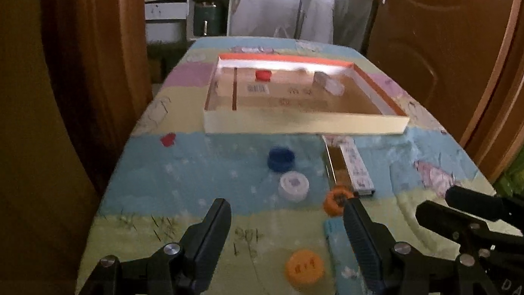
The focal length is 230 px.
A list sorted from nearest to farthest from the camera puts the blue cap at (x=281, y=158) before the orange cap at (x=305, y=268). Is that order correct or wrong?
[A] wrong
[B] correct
A
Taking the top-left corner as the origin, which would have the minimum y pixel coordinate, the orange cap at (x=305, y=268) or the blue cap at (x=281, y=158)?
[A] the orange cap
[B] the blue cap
B
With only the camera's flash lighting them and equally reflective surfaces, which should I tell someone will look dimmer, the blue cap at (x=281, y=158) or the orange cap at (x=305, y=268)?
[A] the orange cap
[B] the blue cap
B
